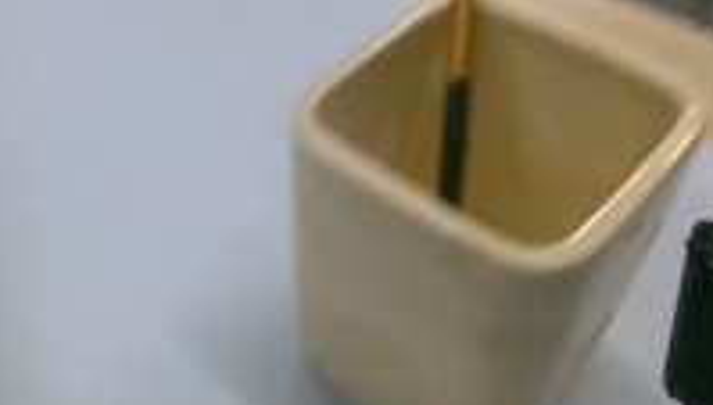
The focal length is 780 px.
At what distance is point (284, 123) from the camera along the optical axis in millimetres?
358

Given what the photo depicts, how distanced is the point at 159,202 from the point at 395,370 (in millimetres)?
142

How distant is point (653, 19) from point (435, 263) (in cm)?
32.4

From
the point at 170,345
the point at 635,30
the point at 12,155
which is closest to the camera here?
the point at 170,345

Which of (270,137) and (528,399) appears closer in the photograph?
(528,399)

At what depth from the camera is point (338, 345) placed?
0.25m

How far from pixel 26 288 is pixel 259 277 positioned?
9.2 cm

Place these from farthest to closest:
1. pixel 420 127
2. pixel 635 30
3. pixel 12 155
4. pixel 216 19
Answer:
pixel 635 30
pixel 216 19
pixel 12 155
pixel 420 127

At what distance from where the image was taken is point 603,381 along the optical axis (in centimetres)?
28.1

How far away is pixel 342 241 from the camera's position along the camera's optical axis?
20.7 centimetres

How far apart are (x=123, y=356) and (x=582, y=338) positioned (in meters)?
0.15

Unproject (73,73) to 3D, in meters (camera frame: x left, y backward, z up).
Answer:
(0.143, -0.376, 0.065)

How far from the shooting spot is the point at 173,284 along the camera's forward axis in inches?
11.64

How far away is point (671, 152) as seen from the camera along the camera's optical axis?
195 mm

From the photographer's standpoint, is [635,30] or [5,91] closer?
[5,91]

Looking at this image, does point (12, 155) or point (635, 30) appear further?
point (635, 30)

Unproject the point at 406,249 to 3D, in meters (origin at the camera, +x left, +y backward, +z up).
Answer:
(-0.011, -0.189, -0.011)

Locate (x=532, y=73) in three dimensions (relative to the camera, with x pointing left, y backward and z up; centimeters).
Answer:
(-5.0, -23.7, 3.8)

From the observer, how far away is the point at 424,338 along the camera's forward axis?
0.21 metres

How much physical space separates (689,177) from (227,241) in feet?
0.63

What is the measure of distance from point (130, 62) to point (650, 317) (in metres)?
0.26

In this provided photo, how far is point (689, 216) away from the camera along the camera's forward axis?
33.1cm

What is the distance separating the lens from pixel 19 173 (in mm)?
329
